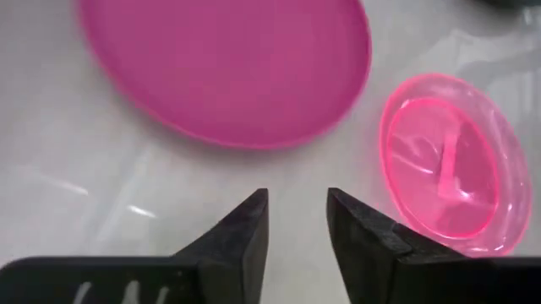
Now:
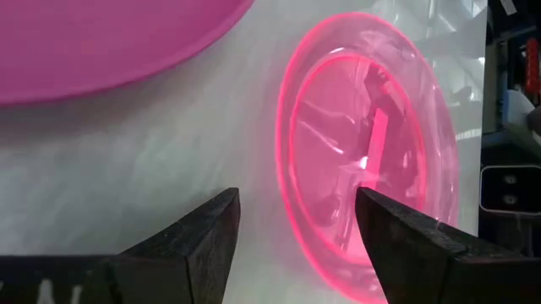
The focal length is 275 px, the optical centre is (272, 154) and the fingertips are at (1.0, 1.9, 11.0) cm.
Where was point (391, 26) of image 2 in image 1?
[454, 78]
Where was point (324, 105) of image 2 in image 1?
[408, 136]
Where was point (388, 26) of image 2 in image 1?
[451, 79]
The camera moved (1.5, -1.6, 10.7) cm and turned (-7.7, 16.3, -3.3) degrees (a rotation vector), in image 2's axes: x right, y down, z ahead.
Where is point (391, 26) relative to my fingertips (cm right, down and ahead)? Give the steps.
In image 1: (454, 78)
Lens distortion: small
Corrected for the turn = (454, 78) rotated by (7.7, -16.3, 3.3) degrees = (366, 57)
Shift in y = 57 − 26 = 31 px
Pixels from centre = 57 − 154 = -97 px
Depth = (focal length × move down − pixels from centre × move ahead) ÷ shift = (275 × (-1.6) − (-97) × 10.7) ÷ 31 = (-440 − (-1037.9)) ÷ 31 = 597.9 ÷ 31 = 19.3 cm
Right of the camera ≈ 8.5 cm
Down from the camera ≈ -9.2 cm
From the fingertips = (right, down, depth) − fingertips = (8.5, -9.2, 19.3) − (1.0, 1.9, 11.0) = (7.5, -11.1, 8.3) cm
Between the fingers? no
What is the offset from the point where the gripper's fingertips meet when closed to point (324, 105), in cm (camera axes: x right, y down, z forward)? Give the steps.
In image 1: (408, 136)
Lens distortion: small
Corrected for the turn = (408, 136) rotated by (7.7, -16.3, 3.3) degrees = (324, 107)
Shift in y = 107 − 105 = 2 px, too small to triangulate
Depth by eye ≈ 14.5 cm
Right of the camera = (x − centre x) × depth ÷ focal length = (324 − 272) × 14.5 ÷ 275 = 2.7 cm
Down from the camera = (y − centre y) × depth ÷ focal length = (105 − 154) × 14.5 ÷ 275 = -2.6 cm
From the fingertips = (right, down, depth) − fingertips = (2.7, -2.6, 14.5) − (1.0, 1.9, 11.0) = (1.7, -4.5, 3.5) cm
Between the fingers? no
